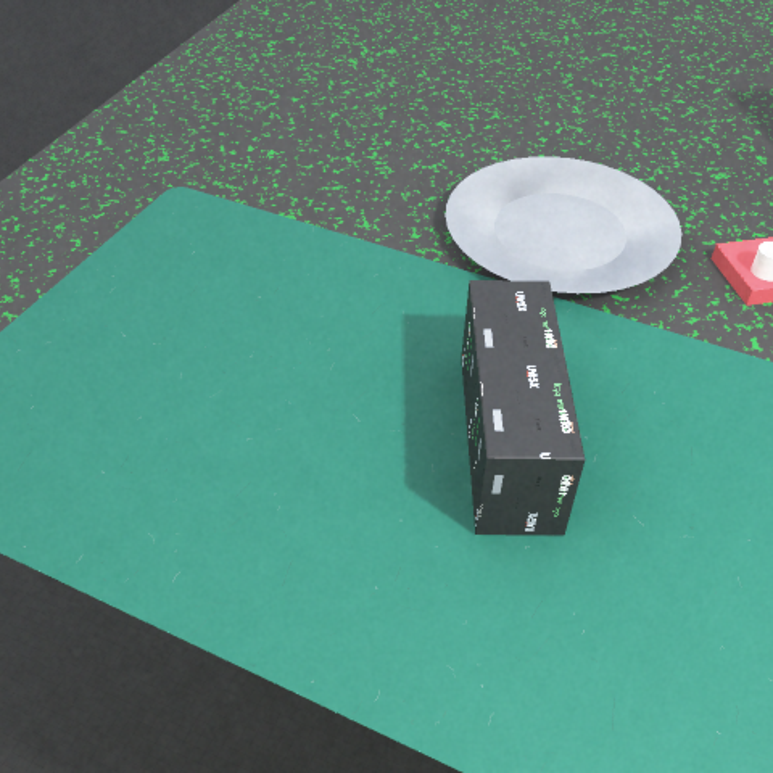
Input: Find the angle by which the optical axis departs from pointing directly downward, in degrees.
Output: roughly 45°
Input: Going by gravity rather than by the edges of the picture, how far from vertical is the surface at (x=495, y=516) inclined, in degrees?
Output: roughly 0°
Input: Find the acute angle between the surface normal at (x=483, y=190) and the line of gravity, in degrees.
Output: roughly 12°
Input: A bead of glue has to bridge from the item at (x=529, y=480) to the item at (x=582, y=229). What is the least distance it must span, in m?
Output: roughly 0.057 m
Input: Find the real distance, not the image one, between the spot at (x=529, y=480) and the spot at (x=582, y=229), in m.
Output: roughly 0.302 m
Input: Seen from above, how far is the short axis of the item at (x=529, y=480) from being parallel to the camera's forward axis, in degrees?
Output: roughly 90°
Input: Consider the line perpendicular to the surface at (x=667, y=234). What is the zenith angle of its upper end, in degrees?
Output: roughly 11°
